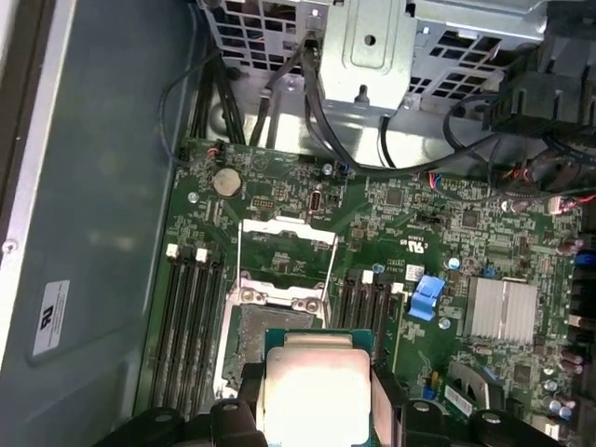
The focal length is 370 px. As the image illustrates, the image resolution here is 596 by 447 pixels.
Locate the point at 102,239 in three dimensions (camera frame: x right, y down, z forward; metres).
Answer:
(-0.099, 0.006, 0.189)

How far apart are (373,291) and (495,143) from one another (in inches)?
5.63

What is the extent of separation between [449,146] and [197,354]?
246 mm

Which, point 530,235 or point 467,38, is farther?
point 530,235

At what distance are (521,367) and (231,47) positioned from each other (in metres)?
0.309

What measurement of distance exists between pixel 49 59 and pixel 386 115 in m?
0.156

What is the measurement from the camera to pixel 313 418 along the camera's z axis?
14.6cm

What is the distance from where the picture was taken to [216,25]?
235mm

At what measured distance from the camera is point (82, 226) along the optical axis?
16.8cm

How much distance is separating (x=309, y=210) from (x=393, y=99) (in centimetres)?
10.4

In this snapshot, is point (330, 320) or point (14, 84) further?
point (330, 320)

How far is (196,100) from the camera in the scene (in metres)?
0.291

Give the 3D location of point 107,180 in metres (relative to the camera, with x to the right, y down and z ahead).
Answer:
(-0.094, -0.024, 0.183)

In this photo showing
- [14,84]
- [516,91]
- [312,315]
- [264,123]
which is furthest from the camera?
[264,123]

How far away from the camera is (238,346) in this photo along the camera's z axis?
0.857 feet

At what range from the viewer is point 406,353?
265mm

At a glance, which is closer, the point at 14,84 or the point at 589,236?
the point at 14,84

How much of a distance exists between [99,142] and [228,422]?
138mm

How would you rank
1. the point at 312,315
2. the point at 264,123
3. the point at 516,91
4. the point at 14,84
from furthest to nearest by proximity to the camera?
the point at 264,123, the point at 312,315, the point at 516,91, the point at 14,84

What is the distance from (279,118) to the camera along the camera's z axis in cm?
29.1

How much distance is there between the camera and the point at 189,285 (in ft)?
0.865

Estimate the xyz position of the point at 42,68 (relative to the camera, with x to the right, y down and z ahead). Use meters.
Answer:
(-0.085, -0.053, 0.123)

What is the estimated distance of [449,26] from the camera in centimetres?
20.2
